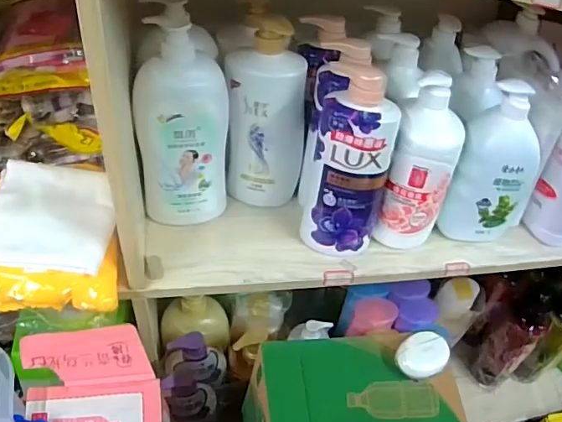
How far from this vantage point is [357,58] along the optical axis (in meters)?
0.560

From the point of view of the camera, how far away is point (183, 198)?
24.61 inches

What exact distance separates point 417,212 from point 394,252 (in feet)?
0.272

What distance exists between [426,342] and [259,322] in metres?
0.288

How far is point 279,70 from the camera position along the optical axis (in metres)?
0.572

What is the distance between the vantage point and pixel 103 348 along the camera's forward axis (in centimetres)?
52.2

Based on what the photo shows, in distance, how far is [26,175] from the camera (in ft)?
1.879

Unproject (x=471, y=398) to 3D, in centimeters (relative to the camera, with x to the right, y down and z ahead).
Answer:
(39.3, 35.7, 93.5)

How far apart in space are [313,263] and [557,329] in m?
0.540

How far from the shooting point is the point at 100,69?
378 millimetres

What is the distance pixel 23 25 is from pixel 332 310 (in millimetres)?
697

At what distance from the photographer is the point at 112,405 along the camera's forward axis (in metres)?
0.519

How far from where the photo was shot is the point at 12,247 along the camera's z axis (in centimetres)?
52.1

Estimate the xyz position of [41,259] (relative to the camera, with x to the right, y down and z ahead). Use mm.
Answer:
(-262, 51, 524)

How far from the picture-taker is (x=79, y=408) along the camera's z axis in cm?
51.3

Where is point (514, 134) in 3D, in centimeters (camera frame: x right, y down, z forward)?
(28.7, -9.7, 58.1)
